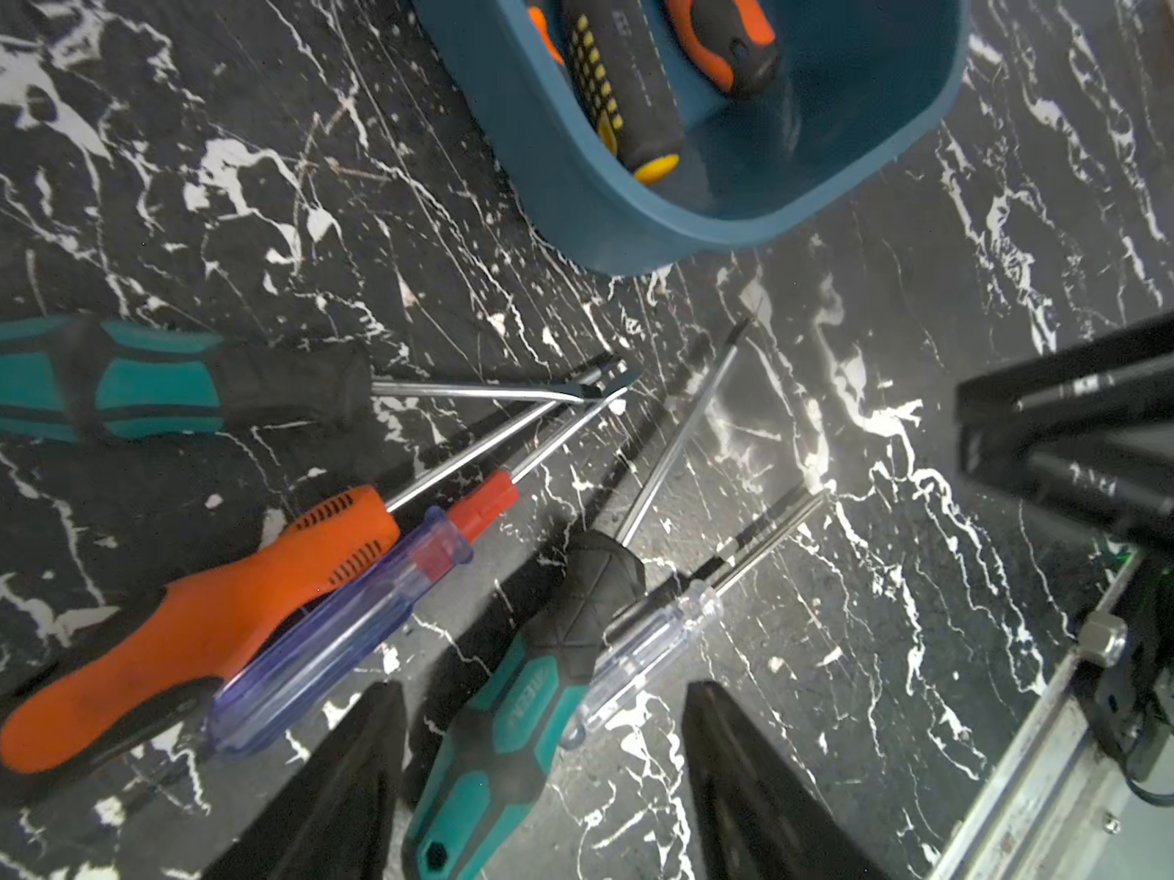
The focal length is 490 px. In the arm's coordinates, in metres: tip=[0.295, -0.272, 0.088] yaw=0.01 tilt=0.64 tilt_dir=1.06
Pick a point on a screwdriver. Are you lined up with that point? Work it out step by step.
Screwdriver: pixel (62, 377)
Spot straight below the gripper: (471, 606)
Offset right in the image ~ -0.099 m
Offset up in the image ~ 0.064 m
Image right, in the arm's axes = (cos(yaw), sin(yaw)) = (cos(0.01), sin(0.01)) = (1.000, 0.010)
Image up, in the arm's axes = (-sin(yaw), cos(yaw)) = (-0.010, 1.000)
Move = offset right * image right + offset up * image up = -0.099 * (1.000, 0.010) + 0.064 * (-0.010, 1.000) = (-0.100, 0.063) m
Goal = tip + move = (0.295, -0.272) + (-0.100, 0.063) = (0.195, -0.209) m
Length of the move = sqrt((-0.100)**2 + 0.063**2) = 0.118 m
Lined up (within 0.02 m)? 0.118 >= 0.02, so no
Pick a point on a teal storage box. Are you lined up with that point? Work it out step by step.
Teal storage box: pixel (679, 218)
Spot straight below the gripper: (471, 606)
Offset right in the image ~ 0.039 m
Offset up in the image ~ 0.104 m
Image right, in the arm's axes = (cos(yaw), sin(yaw)) = (cos(0.01), sin(0.01)) = (1.000, 0.010)
Image up, in the arm's axes = (-sin(yaw), cos(yaw)) = (-0.010, 1.000)
Move = offset right * image right + offset up * image up = 0.039 * (1.000, 0.010) + 0.104 * (-0.010, 1.000) = (0.038, 0.104) m
Goal = tip + move = (0.295, -0.272) + (0.038, 0.104) = (0.333, -0.168) m
Length of the move = sqrt(0.038**2 + 0.104**2) = 0.111 m
Lined up (within 0.02 m)? 0.111 >= 0.02, so no
